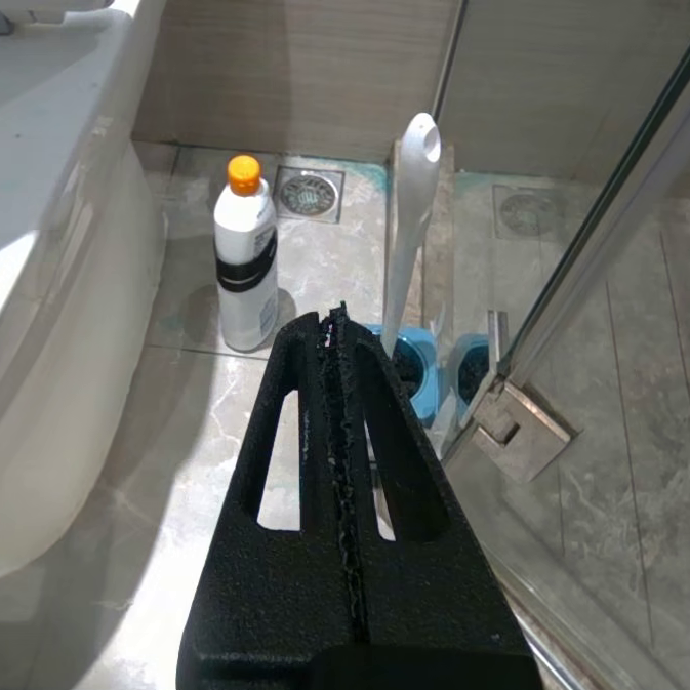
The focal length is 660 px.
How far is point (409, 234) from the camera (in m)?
0.457
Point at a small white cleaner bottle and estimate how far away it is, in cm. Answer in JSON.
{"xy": [245, 208], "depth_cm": 64.3}
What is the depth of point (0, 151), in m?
0.447
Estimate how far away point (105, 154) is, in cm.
48.1
